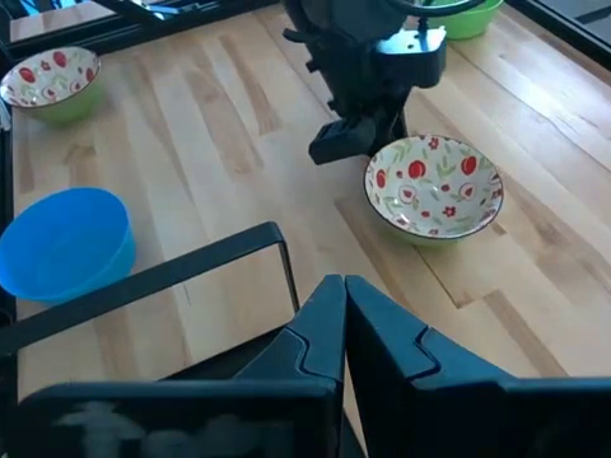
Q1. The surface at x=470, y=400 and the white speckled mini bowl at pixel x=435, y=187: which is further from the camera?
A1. white speckled mini bowl at pixel x=435, y=187

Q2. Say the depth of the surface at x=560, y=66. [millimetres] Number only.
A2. 526

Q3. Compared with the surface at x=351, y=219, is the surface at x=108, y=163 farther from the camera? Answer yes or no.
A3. Yes.

